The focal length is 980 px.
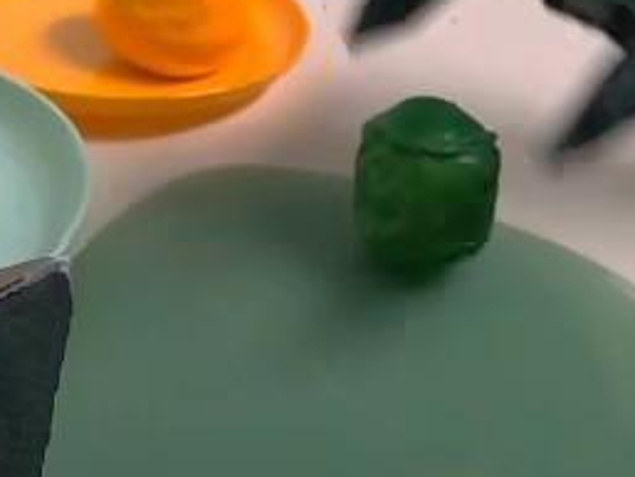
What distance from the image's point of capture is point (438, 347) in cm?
31.5

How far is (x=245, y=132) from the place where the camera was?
417mm

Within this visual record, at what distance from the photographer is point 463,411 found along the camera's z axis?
29.2 cm

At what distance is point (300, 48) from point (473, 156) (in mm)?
156

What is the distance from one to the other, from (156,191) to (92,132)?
0.051 meters

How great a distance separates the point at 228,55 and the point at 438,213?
0.165 meters

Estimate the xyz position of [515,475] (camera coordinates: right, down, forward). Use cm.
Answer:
(5.5, 6.6, 27.5)

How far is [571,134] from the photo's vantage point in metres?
0.289

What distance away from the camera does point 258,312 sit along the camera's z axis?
316mm

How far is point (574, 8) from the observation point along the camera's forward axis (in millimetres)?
343

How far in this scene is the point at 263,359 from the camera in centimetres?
29.7

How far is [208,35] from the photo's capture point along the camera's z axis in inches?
16.88

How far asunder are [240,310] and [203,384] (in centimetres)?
3.7

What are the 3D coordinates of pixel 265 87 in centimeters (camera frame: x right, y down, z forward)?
(-2.3, -6.8, 44.0)

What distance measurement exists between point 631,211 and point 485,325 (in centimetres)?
11.5

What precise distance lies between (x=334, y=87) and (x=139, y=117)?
0.340 ft

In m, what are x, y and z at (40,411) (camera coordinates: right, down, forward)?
(-0.025, 0.016, 0.089)

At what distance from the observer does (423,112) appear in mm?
325

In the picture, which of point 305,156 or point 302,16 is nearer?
point 305,156
